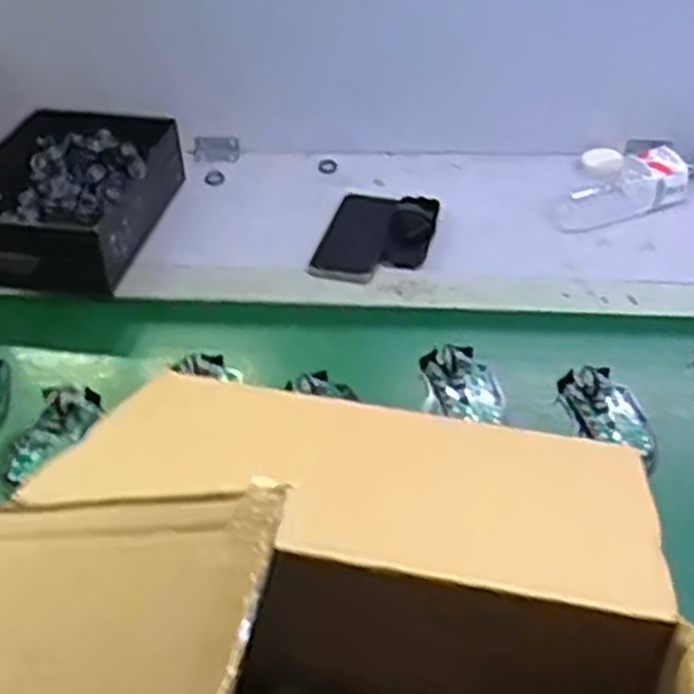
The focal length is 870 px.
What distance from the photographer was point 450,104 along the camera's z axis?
1.239 meters

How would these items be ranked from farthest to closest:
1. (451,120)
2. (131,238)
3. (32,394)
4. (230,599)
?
(451,120) → (131,238) → (32,394) → (230,599)

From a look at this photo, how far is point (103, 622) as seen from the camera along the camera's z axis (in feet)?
1.262

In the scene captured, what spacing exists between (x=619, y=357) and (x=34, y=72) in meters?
0.830

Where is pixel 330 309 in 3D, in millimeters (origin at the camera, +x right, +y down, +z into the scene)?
(-16, -40, 913)

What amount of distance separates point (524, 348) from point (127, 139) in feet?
1.826

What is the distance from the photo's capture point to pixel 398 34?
1.178 metres

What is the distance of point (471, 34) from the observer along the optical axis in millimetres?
1135

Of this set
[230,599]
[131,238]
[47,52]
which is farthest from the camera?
[47,52]

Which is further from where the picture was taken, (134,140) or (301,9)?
(301,9)

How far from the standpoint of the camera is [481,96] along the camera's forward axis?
1.206m

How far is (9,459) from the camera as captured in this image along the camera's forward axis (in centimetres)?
80.1

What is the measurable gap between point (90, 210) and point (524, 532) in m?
0.747

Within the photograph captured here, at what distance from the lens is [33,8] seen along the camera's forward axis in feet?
3.559

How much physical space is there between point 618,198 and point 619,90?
214 millimetres

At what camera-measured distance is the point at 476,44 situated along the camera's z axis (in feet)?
3.754

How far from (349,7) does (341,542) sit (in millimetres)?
909

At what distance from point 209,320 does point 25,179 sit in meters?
0.336

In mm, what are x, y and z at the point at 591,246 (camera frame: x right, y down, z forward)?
(270, -111, 937)

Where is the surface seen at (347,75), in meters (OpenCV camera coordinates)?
(0.000, -0.406, 1.264)

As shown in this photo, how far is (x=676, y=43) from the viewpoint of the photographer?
3.244 ft

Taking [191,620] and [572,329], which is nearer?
[191,620]

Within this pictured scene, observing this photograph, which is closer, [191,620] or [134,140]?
[191,620]
